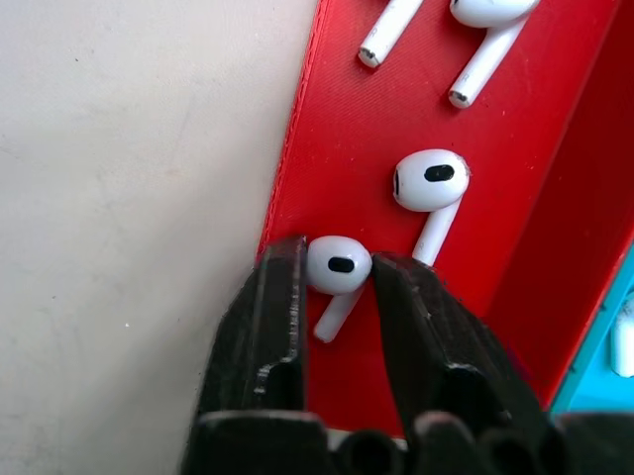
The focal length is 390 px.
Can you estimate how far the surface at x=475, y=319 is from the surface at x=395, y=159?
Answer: 4.6 cm.
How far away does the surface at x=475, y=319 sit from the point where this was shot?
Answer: 7.0 cm.
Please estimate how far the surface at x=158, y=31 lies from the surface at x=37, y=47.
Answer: 2.8 cm.
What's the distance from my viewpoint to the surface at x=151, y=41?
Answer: 9.2 cm.
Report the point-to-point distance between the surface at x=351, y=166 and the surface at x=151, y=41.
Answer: 5.6 cm.
